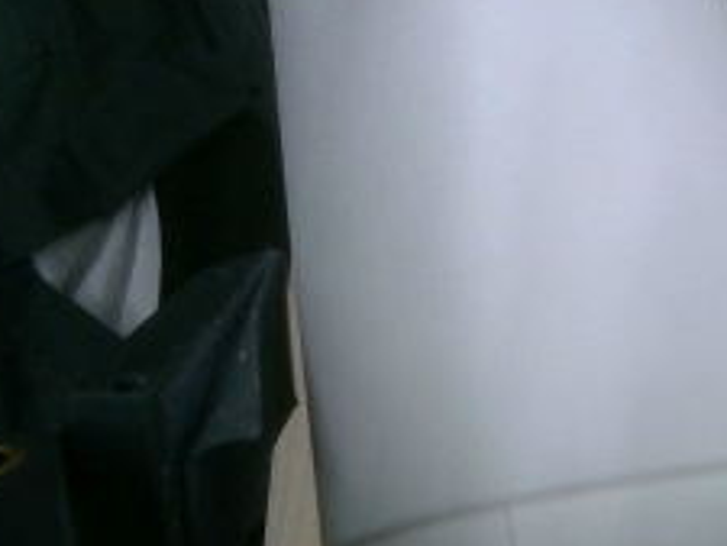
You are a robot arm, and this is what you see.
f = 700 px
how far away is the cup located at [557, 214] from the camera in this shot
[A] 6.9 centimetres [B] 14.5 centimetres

[A]

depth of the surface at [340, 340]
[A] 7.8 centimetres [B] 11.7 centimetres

[A]

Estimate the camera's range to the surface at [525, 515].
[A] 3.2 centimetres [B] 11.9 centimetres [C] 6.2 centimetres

[C]

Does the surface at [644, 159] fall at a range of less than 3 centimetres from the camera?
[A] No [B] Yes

[A]

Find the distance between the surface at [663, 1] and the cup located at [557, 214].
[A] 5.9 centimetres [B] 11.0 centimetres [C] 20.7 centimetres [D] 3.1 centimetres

[D]

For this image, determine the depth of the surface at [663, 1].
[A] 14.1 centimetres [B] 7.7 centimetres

[B]

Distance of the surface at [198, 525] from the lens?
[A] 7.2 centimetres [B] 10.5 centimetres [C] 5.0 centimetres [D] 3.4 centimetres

[A]

